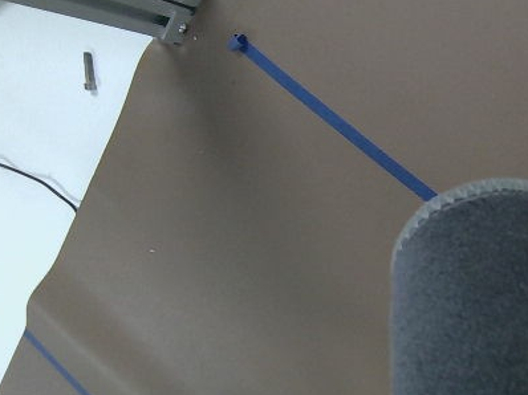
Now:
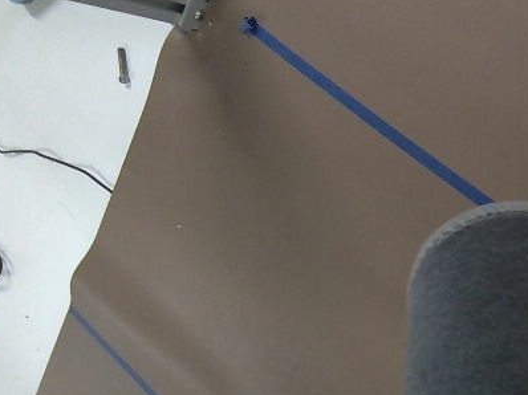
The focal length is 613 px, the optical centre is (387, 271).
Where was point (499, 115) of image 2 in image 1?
[509, 154]
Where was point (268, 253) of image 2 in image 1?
[252, 284]
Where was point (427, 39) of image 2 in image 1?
[435, 70]
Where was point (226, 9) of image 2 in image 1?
[213, 24]
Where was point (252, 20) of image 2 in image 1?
[242, 37]
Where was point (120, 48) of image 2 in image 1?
[86, 52]
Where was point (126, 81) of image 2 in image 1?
[92, 88]
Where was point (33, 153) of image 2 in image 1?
out of view
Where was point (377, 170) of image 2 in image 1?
[375, 203]
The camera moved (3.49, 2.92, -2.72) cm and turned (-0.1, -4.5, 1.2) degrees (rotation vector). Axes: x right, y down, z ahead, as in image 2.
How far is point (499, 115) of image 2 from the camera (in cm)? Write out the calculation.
Same point in image 1: (509, 154)
Lens distortion: small
Without the rotation = (509, 154) rotated by (0.1, 4.5, -1.2) degrees = (557, 148)
Disparity in x = 557 - 499 = 58 px
Pixels from centre = 557 - 387 = 170 px
Depth = (focal length * move right - pixels from centre * move ahead) / disparity = (613 * 3.49 - 170 * (-2.72)) / 58 = (2139.37 - (-462.4)) / 58 = 2601.77 / 58 = 44.9 cm
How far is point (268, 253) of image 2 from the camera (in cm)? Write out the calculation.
Same point in image 1: (252, 284)
Lens distortion: small
Without the rotation = (252, 284) rotated by (0.1, 4.5, -1.2) degrees = (302, 285)
Disparity in x = 302 - 268 = 34 px
Pixels from centre = 302 - 387 = -85 px
Depth = (focal length * move right - pixels from centre * move ahead) / disparity = (613 * 3.49 - (-85) * (-2.72)) / 34 = (2139.37 - 231.2) / 34 = 1908.17 / 34 = 56.1 cm
